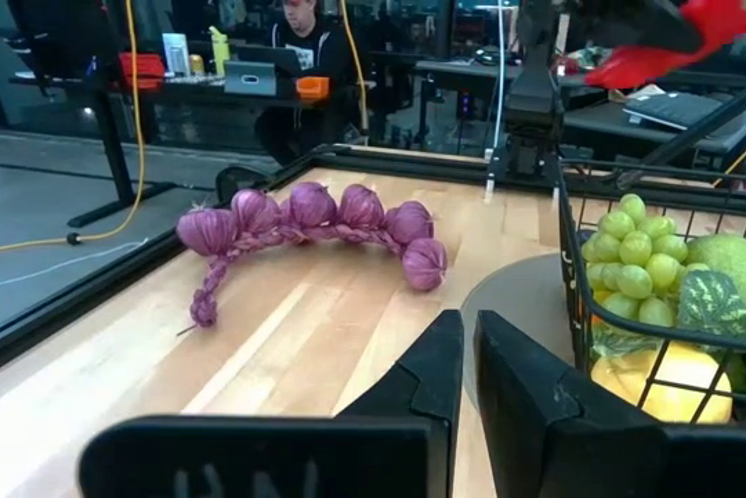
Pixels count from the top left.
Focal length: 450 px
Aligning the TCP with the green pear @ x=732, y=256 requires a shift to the right.
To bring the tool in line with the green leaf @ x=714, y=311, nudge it right.
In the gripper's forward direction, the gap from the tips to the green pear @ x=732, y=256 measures 0.176 meters.
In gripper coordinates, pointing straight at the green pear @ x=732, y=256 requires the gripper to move down.
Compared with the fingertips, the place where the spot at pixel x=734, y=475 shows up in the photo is lower.
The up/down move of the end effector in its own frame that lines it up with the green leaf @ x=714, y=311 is 0.064 meters down.
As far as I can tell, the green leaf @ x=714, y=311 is 0.254 meters from the camera.
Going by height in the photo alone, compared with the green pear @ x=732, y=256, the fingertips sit lower.
